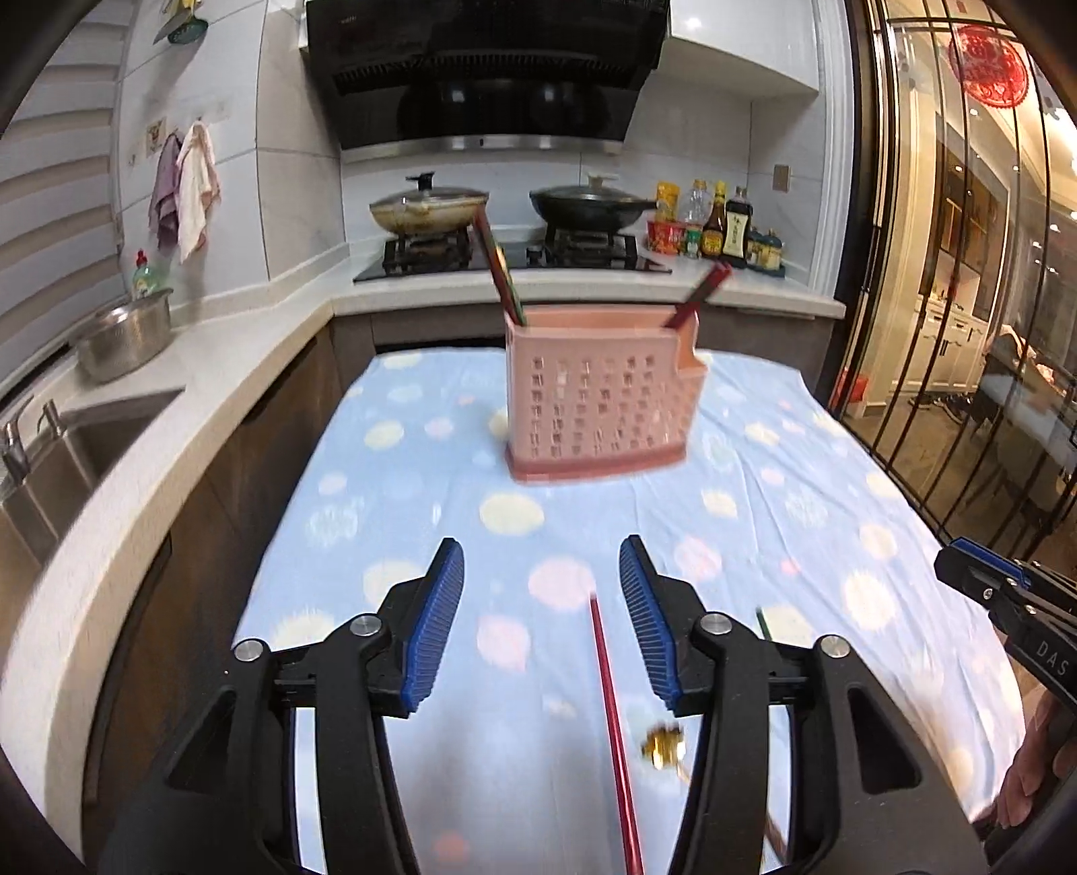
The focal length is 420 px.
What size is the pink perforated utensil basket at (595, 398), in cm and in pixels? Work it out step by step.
Physical span ≈ 16.1 cm
Edge pixels: (604, 305), (608, 476)
Span in pixels = sqrt((608 - 604)^2 + (476 - 305)^2) = 171 px
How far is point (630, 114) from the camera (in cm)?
95.5
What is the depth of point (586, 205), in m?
0.91
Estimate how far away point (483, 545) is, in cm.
31.7
